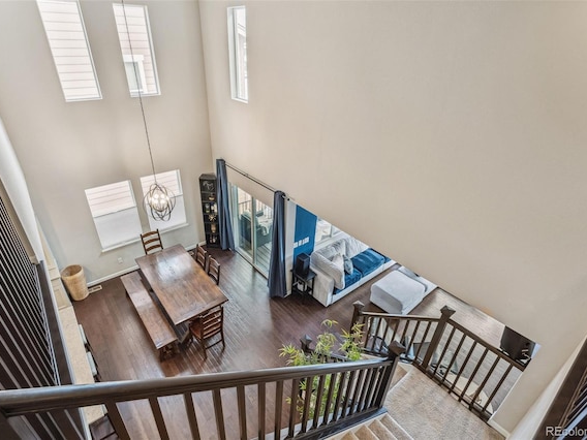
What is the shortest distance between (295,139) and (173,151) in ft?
9.40

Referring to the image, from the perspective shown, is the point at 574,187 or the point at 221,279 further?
the point at 221,279

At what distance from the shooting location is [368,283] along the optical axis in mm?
7113

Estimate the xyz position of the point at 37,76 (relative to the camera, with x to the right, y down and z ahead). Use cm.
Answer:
(-361, -202, 435)

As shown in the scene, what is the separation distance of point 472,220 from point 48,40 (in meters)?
5.77

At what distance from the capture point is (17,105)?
430 cm

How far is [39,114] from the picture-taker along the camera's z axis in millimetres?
4525

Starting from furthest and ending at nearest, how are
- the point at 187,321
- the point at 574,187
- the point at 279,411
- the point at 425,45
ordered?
the point at 187,321, the point at 425,45, the point at 574,187, the point at 279,411

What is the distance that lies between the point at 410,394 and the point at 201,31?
6363 millimetres

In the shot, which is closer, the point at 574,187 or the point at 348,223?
the point at 574,187

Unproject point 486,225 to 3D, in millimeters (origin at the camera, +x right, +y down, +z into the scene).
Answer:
(1729, 51, 2920)

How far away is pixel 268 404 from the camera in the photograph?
4.39m

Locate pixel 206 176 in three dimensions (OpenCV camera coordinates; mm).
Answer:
(-1868, -936, 6689)

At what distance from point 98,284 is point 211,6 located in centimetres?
546

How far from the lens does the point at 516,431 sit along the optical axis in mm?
2886

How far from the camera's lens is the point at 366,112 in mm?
3512

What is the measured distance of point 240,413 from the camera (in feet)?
4.83

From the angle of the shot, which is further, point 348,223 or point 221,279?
point 221,279

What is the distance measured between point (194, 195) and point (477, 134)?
219 inches

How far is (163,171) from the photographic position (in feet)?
20.2

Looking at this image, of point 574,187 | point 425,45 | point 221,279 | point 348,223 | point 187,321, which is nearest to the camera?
point 574,187

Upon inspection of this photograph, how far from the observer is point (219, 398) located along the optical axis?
1.27 m

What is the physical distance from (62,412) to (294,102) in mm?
4041
